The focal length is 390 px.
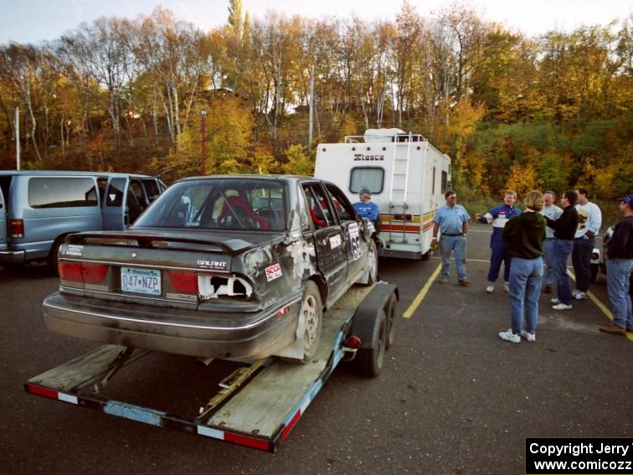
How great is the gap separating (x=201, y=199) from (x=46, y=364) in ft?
7.87

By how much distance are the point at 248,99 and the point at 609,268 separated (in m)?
43.3

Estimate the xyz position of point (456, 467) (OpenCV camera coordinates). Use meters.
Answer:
(0.93, 1.52, 2.56)

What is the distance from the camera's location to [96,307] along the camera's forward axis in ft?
8.88

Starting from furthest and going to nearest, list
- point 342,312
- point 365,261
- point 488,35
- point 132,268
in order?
point 488,35
point 365,261
point 342,312
point 132,268

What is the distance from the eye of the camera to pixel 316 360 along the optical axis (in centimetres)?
308

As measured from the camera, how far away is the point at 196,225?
11.2 ft

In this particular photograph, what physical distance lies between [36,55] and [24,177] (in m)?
48.6

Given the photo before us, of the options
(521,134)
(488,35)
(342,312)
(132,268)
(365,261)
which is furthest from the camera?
(488,35)

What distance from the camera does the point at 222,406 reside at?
8.11 feet

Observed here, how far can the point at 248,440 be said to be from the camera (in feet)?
7.03

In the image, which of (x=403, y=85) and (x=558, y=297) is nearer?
(x=558, y=297)

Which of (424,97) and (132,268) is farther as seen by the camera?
(424,97)

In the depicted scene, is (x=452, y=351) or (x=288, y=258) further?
(x=452, y=351)

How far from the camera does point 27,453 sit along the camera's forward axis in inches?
104

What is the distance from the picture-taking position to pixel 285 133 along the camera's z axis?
3879 cm

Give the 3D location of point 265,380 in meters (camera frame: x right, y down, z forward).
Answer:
(-0.36, 1.02, 2.80)

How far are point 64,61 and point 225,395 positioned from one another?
5373cm

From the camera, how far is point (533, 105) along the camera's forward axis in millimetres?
29384

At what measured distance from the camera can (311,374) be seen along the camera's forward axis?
113 inches

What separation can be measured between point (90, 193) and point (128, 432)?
22.9 ft

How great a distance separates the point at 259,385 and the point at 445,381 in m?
1.98

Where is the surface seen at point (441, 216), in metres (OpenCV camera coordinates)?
(2.43, -0.41, 7.52)
